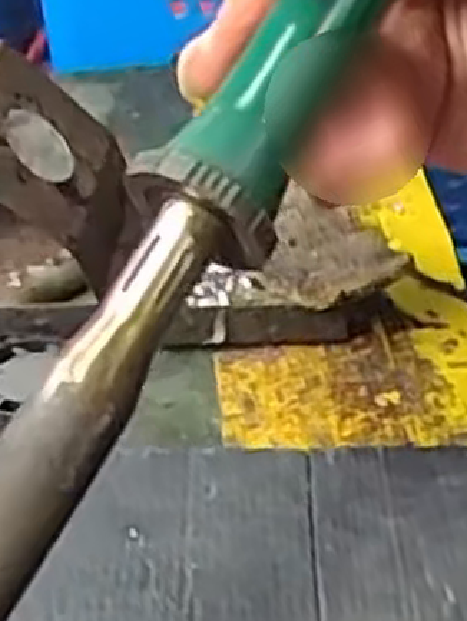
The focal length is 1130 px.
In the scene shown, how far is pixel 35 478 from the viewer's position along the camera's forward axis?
212 millimetres

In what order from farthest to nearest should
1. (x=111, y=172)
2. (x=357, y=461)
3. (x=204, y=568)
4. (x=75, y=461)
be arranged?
(x=111, y=172) > (x=357, y=461) > (x=204, y=568) > (x=75, y=461)

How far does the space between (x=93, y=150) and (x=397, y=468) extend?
148 mm

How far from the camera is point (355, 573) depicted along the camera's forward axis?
0.966 ft

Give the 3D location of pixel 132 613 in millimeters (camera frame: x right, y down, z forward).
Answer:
(-26, 78, 285)

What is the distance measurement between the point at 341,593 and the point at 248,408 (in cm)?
8.6

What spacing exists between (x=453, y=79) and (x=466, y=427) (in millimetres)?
105

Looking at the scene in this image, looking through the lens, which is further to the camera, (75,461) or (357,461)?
(357,461)

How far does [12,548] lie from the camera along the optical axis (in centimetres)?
20.9

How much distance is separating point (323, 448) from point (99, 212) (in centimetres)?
10.7

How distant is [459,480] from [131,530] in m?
0.094

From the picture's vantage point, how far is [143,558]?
0.301 meters

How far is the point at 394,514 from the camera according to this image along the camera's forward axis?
31.1cm

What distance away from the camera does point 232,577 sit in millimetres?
295

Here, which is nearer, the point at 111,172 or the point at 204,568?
the point at 204,568

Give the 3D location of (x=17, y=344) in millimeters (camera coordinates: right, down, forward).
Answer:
(-71, 11, 375)

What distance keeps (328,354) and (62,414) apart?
0.175m

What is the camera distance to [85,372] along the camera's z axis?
0.719ft

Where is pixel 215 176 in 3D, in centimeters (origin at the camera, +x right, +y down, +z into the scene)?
(-0.4, -2.6, 22.5)

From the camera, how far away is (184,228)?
232mm

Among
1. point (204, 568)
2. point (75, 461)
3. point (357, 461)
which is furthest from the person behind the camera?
point (357, 461)

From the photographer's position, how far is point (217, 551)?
302mm
